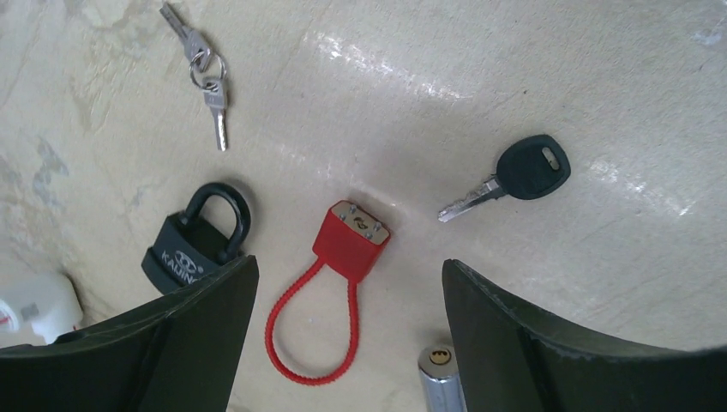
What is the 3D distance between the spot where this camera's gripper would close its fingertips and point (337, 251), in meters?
0.044

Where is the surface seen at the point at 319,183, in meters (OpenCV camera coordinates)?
(-0.028, -0.014, 0.204)

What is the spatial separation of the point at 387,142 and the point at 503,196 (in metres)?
0.062

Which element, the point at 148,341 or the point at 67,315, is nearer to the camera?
the point at 148,341

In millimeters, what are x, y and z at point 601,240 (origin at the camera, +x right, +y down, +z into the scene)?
(105, 14, 165)

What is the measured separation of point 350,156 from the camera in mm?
192

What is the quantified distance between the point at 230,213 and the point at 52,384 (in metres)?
0.186

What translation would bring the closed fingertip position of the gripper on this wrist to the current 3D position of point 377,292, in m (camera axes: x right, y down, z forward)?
(0.013, 0.024, 0.067)

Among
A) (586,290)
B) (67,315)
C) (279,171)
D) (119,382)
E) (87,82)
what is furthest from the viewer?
(67,315)

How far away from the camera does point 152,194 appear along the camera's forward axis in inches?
9.87

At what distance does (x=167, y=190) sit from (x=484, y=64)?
21.0 centimetres

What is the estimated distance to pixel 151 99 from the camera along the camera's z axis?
0.733 feet

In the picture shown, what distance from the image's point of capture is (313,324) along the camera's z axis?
241 mm

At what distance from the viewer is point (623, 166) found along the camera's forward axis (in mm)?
152

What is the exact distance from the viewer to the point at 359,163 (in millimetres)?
192

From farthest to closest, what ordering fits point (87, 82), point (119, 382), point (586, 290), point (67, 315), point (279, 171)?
point (67, 315)
point (87, 82)
point (279, 171)
point (586, 290)
point (119, 382)

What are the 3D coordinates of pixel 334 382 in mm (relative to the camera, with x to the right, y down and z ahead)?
(-24, 119, 253)

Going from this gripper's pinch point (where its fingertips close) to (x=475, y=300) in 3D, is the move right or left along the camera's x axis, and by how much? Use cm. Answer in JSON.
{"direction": "right", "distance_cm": 3.9}

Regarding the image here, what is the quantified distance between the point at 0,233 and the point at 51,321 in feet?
0.355

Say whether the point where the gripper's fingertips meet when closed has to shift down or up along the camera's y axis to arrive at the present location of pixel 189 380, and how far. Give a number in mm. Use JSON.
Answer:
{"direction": "down", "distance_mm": 18}

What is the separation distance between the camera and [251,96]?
200 millimetres

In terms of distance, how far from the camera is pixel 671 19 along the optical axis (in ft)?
0.433

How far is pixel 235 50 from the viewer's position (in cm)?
19.4

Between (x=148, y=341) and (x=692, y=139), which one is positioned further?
(x=692, y=139)

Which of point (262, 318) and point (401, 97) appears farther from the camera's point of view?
point (262, 318)

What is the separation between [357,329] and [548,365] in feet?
0.562

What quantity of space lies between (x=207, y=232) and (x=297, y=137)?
9.0cm
